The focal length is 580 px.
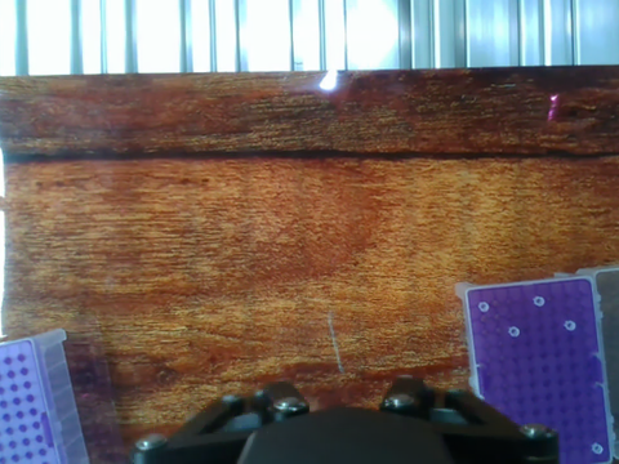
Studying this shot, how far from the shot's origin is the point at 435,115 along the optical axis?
1.369 feet

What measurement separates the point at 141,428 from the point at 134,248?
5.14 inches

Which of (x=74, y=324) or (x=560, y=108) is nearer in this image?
(x=560, y=108)

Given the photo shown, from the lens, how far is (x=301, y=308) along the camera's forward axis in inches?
16.76

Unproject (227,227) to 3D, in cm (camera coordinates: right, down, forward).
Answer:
(-5.9, -0.3, 42.9)

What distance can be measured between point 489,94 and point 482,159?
4.7 centimetres

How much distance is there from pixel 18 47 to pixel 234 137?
169 millimetres

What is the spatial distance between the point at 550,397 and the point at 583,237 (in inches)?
4.70

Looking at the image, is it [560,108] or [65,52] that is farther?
[65,52]

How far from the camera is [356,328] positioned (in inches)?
16.65

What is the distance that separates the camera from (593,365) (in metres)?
0.365

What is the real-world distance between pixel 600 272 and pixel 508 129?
0.393 ft

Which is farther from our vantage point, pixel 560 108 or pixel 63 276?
pixel 63 276

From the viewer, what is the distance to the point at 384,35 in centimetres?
42.1

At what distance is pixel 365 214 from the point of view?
1.384 feet

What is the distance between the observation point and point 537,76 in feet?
1.352

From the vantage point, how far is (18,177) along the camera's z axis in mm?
440

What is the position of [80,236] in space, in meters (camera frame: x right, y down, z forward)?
(-0.165, 0.003, 0.437)

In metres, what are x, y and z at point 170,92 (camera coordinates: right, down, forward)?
(-0.100, -0.102, 0.432)

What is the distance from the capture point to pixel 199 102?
43.0 centimetres

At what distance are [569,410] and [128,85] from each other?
1.237 feet
